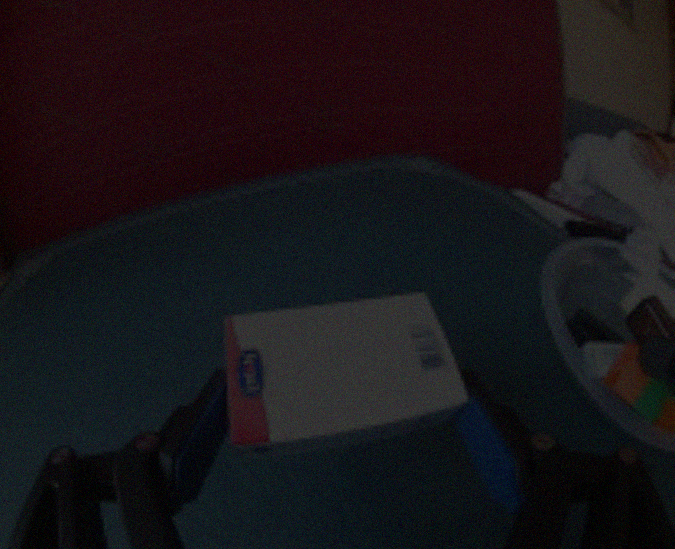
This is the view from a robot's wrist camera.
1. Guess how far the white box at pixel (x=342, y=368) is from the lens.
3.8 inches
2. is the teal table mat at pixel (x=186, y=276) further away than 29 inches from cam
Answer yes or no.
no
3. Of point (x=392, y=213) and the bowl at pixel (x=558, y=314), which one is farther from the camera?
point (x=392, y=213)
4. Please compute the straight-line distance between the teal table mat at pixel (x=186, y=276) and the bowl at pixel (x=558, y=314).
12.4 inches
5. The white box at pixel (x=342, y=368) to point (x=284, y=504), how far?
3.9 inches
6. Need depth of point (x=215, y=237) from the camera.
14.0 inches
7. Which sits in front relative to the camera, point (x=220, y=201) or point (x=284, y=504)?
point (x=284, y=504)
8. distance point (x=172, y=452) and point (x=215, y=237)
12.5 inches
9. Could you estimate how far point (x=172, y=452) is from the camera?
2.6 inches
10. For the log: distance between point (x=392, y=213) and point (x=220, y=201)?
9.5 inches
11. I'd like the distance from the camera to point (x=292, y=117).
21.5 inches
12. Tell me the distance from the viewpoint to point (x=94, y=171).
16.9 inches
